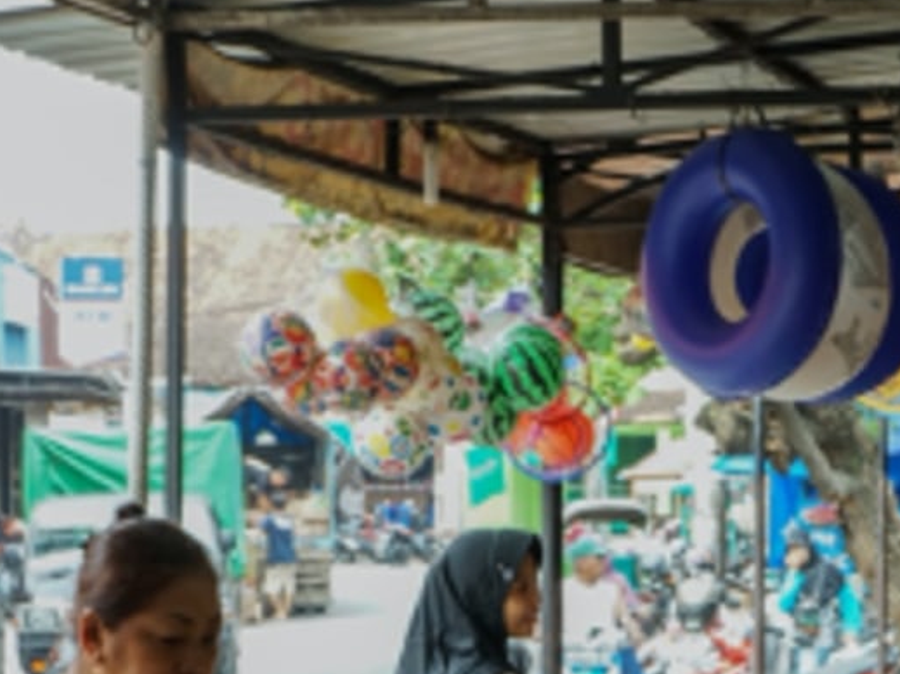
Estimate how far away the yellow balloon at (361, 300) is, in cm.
926.6
